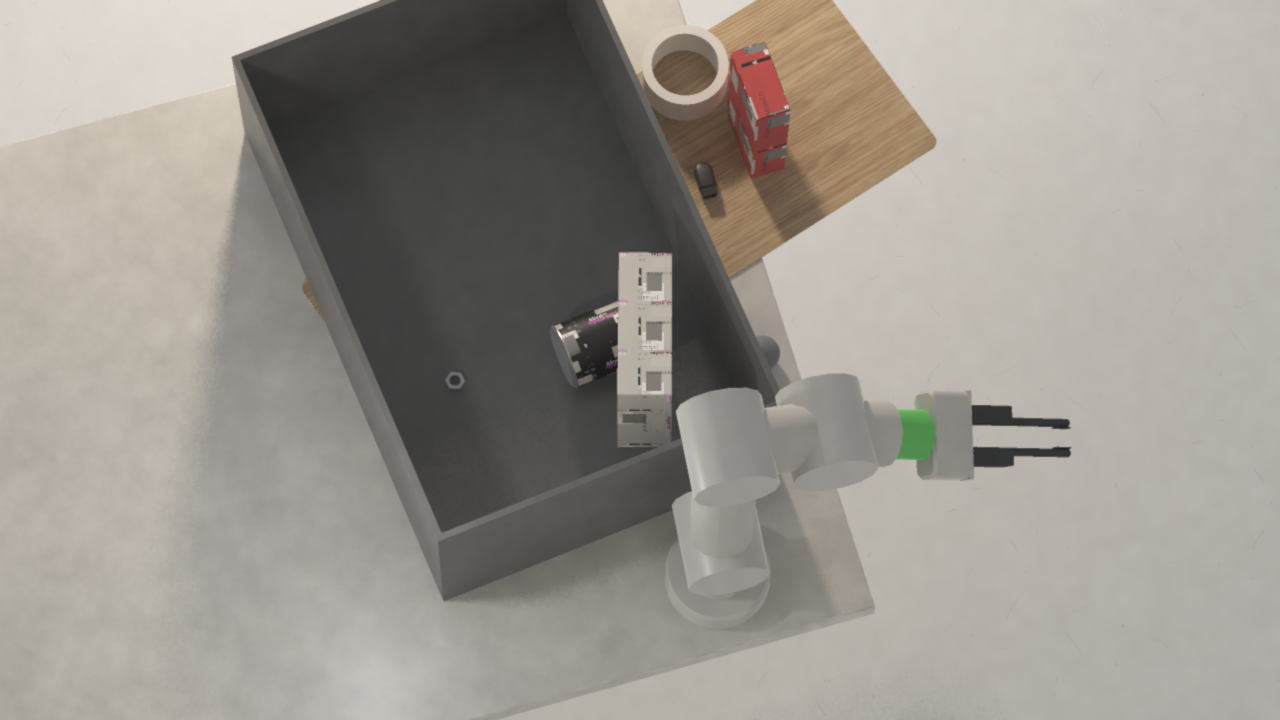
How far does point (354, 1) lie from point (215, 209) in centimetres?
85.4

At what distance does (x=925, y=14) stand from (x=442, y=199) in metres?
1.024

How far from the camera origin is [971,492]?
6095 millimetres

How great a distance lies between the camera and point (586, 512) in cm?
527.7

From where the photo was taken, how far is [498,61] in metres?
5.574

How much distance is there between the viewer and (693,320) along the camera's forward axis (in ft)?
17.953

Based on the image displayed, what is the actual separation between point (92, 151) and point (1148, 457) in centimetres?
142.7

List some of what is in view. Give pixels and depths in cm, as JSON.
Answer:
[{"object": "nut", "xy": [451, 377], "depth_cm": 544.0}, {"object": "box", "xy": [644, 349], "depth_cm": 524.4}]

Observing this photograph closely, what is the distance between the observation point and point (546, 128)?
5547 millimetres

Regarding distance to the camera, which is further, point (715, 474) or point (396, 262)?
point (396, 262)

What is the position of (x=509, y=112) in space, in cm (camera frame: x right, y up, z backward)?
(-14.8, 28.1, -555.3)

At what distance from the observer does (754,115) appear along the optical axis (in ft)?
17.611

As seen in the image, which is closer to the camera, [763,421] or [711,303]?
[763,421]

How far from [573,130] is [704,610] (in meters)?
0.595

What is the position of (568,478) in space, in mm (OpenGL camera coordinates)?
(-79, -131, -5408)

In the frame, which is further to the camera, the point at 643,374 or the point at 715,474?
the point at 643,374

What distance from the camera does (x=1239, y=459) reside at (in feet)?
20.056

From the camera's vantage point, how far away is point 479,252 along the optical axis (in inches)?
216.39
